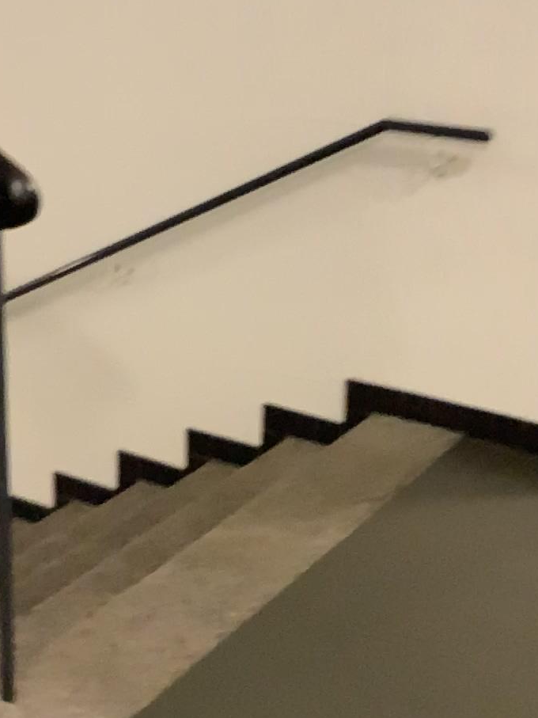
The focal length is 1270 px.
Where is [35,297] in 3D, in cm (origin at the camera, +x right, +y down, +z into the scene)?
(-82, -22, 445)

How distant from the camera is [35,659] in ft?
8.63

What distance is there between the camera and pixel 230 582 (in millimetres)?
2910

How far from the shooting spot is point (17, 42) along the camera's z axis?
4207 millimetres

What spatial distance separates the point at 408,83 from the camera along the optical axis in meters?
3.56

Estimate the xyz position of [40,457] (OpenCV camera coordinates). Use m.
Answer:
(-0.83, 0.36, 4.59)

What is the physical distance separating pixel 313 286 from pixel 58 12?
1.22m

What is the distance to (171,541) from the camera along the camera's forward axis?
328 cm

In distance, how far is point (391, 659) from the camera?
265cm

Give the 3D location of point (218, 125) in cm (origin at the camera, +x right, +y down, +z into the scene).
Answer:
(-15, -71, 390)

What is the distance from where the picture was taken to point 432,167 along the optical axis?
11.8 feet

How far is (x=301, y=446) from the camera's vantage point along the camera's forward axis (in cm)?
378

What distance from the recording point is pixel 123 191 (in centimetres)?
415

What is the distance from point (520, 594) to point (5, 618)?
1243 millimetres
